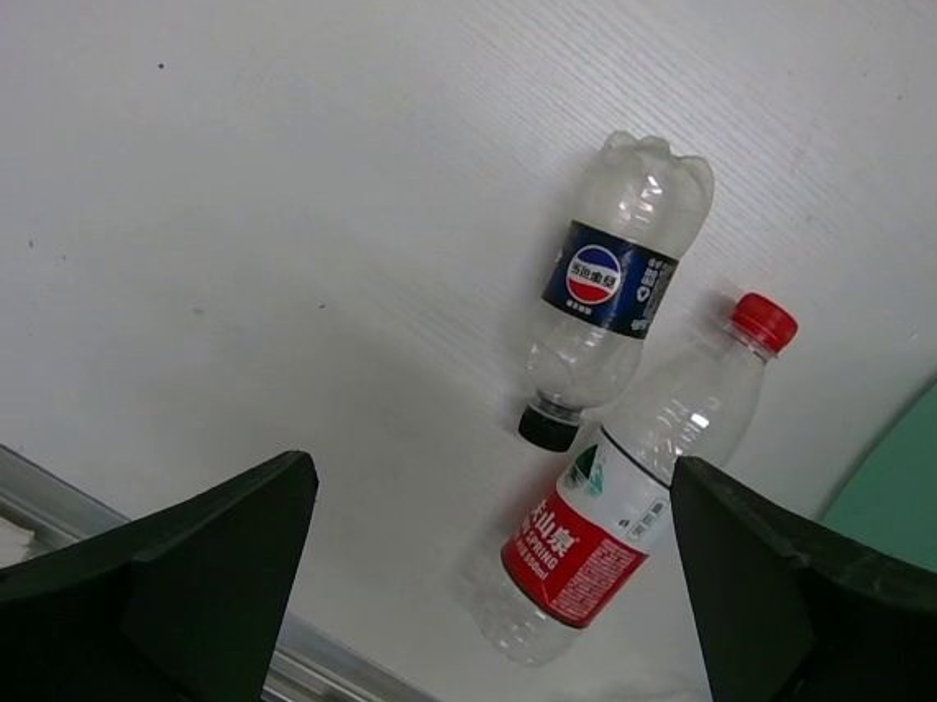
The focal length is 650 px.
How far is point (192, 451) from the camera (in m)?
0.371
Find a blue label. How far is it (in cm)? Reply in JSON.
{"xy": [611, 282], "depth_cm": 29.2}
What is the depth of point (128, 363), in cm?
35.8
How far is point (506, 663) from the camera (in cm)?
40.6
